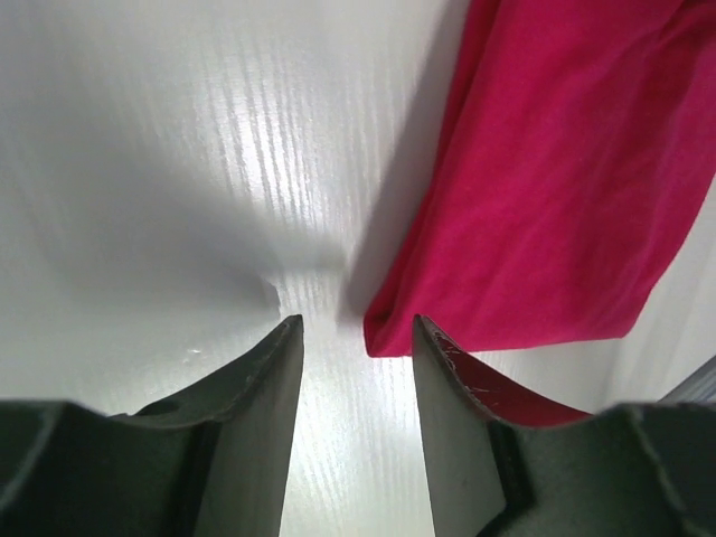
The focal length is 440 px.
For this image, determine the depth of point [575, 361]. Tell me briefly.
12.1 inches.
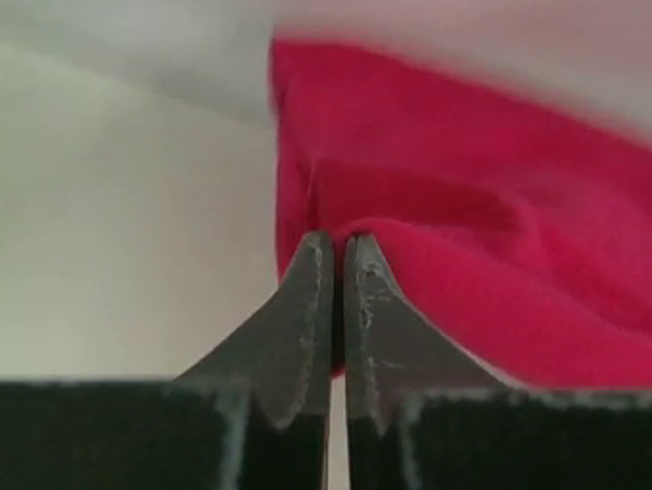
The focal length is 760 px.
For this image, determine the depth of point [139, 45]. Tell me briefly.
22.4 inches.
